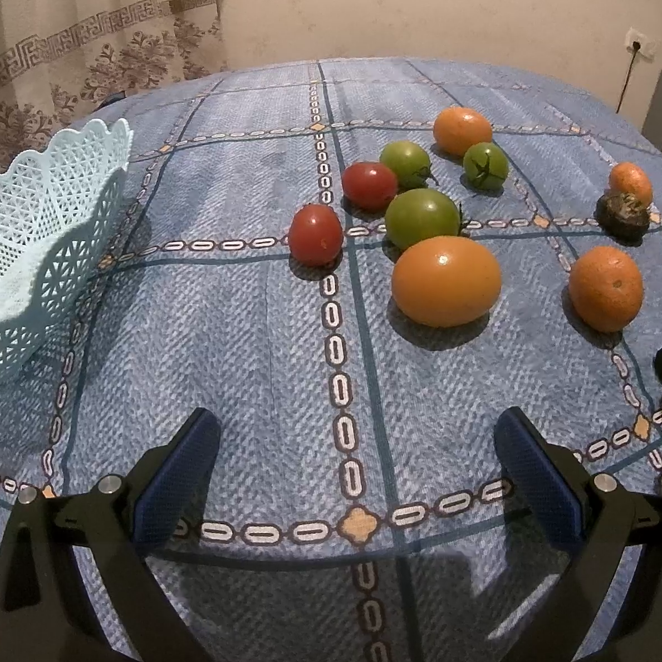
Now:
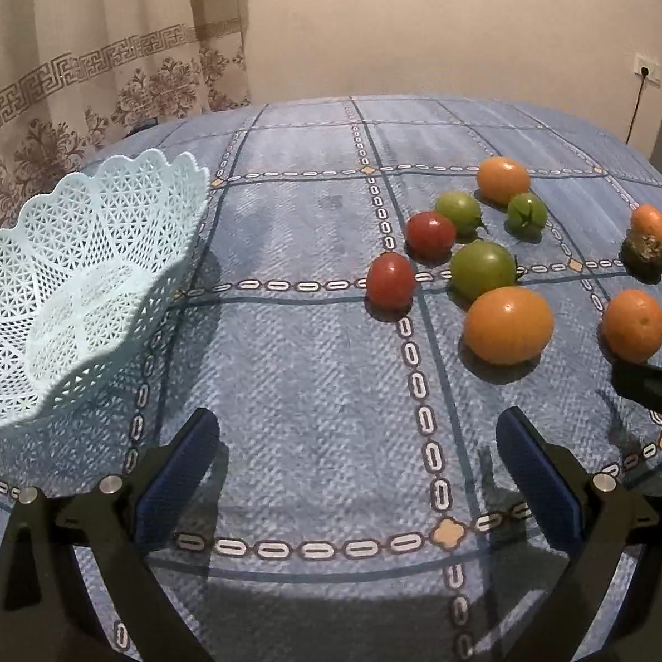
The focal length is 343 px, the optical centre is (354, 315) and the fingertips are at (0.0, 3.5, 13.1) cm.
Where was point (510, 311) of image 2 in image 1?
[445, 263]
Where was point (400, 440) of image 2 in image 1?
[309, 411]
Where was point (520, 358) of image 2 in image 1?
[460, 319]
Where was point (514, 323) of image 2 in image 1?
[449, 276]
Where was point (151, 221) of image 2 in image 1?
[93, 190]
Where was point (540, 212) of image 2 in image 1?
[499, 163]
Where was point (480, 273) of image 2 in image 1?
[417, 223]
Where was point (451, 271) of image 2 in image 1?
[386, 224]
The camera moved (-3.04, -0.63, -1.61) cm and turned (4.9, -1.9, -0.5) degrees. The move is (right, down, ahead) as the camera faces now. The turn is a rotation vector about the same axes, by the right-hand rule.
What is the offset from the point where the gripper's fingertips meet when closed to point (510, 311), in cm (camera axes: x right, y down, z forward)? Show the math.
In image 1: (445, 263)
Lens distortion: too large to triangulate
Depth ≈ 13.1 cm
Right of the camera ≈ 6.4 cm
Down from the camera ≈ -0.2 cm
Offset = (right, down, depth) − fingertips = (6.4, -0.2, 13.1) − (0.0, 3.5, 13.1) = (6.4, -3.7, 0.0) cm
Is that point where the fingertips would close? no
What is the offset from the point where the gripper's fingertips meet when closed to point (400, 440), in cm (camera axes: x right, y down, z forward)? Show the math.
In image 1: (309, 411)
Lens distortion: small
With the camera's turn undone = (309, 411) rotated by (-4.9, 1.9, 0.5) degrees = (318, 443)
Shift in x = 318 − 400 = -82 px
Pixels from centre = 318 − 354 = -36 px
Depth = (focal length × move right − pixels from centre × move ahead) ÷ shift = (343 × (-3.04) − (-36) × (-1.61)) ÷ (-82) = (-1042.72 − 57.96) ÷ (-82) = -1100.68 ÷ (-82) = 13.4 cm
Right of the camera ≈ 1.9 cm
Down from the camera ≈ 5.1 cm
Offset = (right, down, depth) − fingertips = (1.9, 5.1, 13.4) − (0.0, 3.5, 13.1) = (1.9, 1.6, 0.3) cm
Is that point where the fingertips would close? maybe
